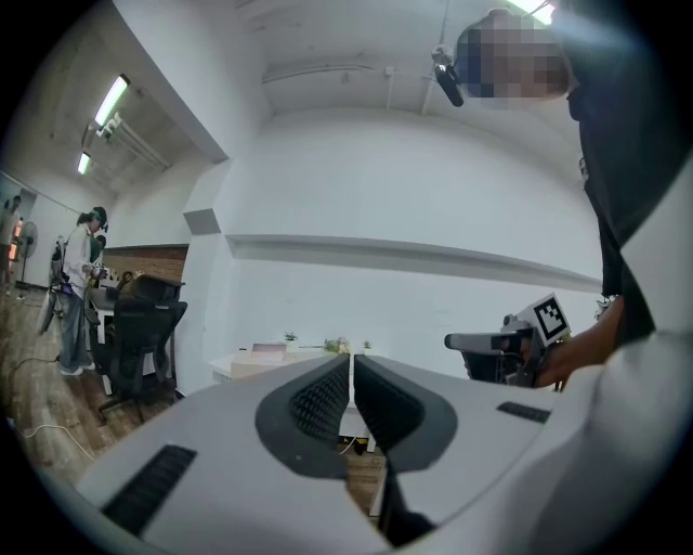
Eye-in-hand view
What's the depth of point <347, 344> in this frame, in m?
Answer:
0.982 meters
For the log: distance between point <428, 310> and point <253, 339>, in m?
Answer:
1.283 meters
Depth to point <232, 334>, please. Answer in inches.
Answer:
43.4 inches
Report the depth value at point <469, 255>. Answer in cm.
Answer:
103.2 centimeters
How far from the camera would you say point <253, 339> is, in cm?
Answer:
108.4 centimeters
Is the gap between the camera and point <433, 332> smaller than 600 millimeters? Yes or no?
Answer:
no
